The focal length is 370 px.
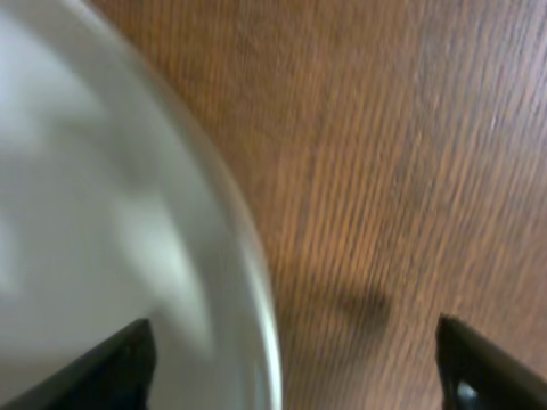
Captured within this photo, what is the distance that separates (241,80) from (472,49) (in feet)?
0.204

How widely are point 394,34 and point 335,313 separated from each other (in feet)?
0.277

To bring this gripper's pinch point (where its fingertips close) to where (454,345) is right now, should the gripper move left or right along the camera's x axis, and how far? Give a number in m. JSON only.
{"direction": "right", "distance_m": 0.036}

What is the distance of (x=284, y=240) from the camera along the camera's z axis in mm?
117

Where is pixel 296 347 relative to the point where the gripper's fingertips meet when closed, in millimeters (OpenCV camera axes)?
(5, 14, 31)

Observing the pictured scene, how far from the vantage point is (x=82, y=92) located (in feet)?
0.367

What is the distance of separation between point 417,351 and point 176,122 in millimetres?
104

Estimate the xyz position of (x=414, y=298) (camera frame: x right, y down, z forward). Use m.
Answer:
(0.043, 0.029, 0.112)

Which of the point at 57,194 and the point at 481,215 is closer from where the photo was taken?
the point at 481,215

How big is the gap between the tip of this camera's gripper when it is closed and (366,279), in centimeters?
3.4

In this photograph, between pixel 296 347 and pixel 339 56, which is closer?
pixel 339 56

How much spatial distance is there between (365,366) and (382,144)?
0.240 ft

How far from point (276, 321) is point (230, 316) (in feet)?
0.052

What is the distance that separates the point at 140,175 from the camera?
114 millimetres

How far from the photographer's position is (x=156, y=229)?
117 millimetres

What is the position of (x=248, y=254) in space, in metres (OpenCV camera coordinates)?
(-0.007, 0.016, 0.117)

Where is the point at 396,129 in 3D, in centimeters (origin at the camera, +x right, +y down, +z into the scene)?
(3.4, -2.1, 10.2)

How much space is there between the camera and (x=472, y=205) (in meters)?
0.102

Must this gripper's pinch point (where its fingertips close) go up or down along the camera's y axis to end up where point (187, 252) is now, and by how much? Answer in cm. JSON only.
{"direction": "up", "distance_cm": 2.0}

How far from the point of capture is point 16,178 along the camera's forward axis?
4.87 inches

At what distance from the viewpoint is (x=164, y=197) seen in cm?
11.4

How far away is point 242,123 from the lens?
4.34 inches

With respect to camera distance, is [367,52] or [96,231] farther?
[96,231]

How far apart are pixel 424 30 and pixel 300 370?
112 mm

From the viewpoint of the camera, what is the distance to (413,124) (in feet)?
0.329
